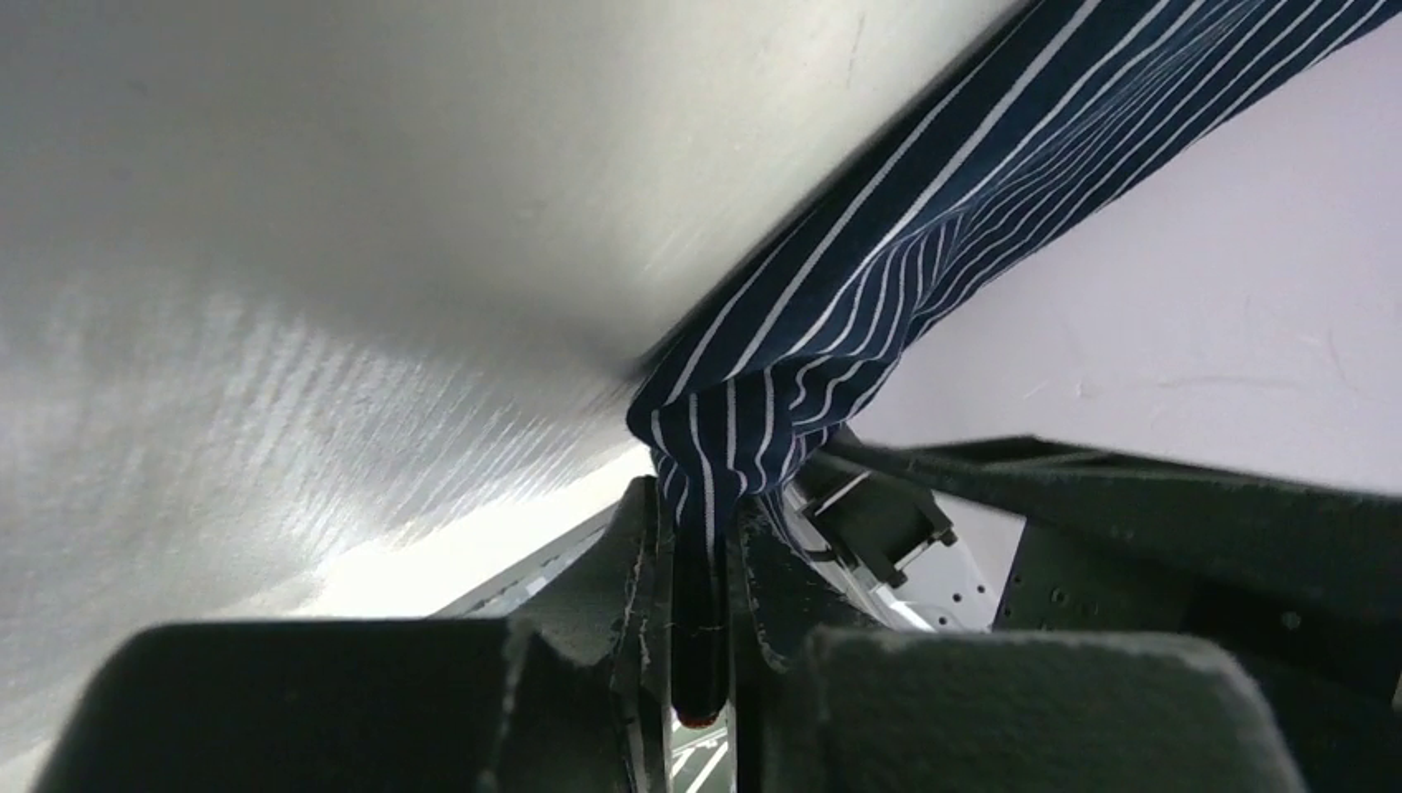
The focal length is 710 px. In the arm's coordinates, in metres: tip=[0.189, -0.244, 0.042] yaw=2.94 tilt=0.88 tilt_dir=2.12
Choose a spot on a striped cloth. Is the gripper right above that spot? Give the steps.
Striped cloth: pixel (1106, 78)
Where the gripper would land: (629, 393)
Gap right in the image ≈ 0.095 m
Gap up in the image ≈ 0.040 m
Image right, in the arm's axes = (cos(yaw), sin(yaw)) = (cos(2.94), sin(2.94)) = (-0.980, 0.200)
Image up, in the arm's axes = (-sin(yaw), cos(yaw)) = (-0.200, -0.980)
Move = gap right * image right + gap up * image up = 0.095 * (-0.980, 0.200) + 0.040 * (-0.200, -0.980) = (-0.101, -0.020) m
Target = tip + move = (0.189, -0.244) + (-0.101, -0.020) = (0.088, -0.264) m
Distance to move = sqrt((-0.101)^2 + (-0.020)^2) = 0.103 m
Lined up (within 0.02 m)? 0.103 >= 0.02, so no
